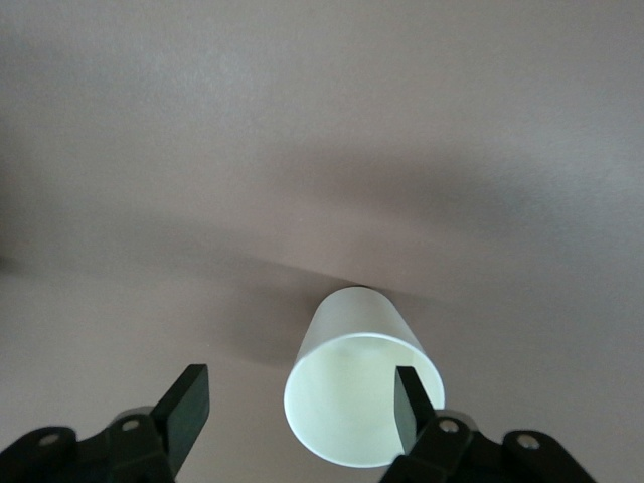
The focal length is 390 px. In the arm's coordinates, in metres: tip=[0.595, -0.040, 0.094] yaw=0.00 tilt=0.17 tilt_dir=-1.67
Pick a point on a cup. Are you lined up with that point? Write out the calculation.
Cup: at (352, 418)
Going straight down, the gripper lands at: (305, 356)
Offset right in the image ~ 0.024 m
Offset up in the image ~ -0.046 m
Image right, in the arm's axes = (cos(yaw), sin(yaw)) = (cos(0.00), sin(0.00)) = (1.000, 0.000)
Image up, in the arm's axes = (-sin(yaw), cos(yaw)) = (0.000, 1.000)
Move = offset right * image right + offset up * image up = 0.024 * (1.000, 0.000) + (-0.046) * (0.000, 1.000) = (0.024, -0.046) m
New position = tip + move = (0.595, -0.040) + (0.024, -0.046) = (0.619, -0.086) m
Distance to move = sqrt(0.024**2 + (-0.046)**2) = 0.052 m
Lined up (within 0.02 m)? 0.052 >= 0.02, so no
